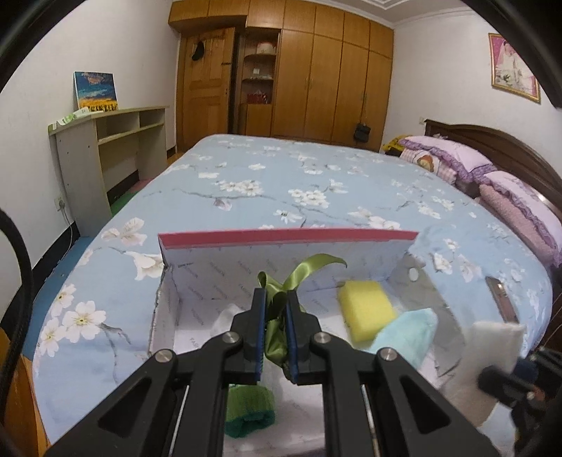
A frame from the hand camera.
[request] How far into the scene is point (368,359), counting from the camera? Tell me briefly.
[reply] 7 cm.
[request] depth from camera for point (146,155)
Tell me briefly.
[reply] That's 176 cm.
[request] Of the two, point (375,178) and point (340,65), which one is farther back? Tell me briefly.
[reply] Probably point (340,65).
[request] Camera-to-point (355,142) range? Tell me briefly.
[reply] It's 262 cm away.
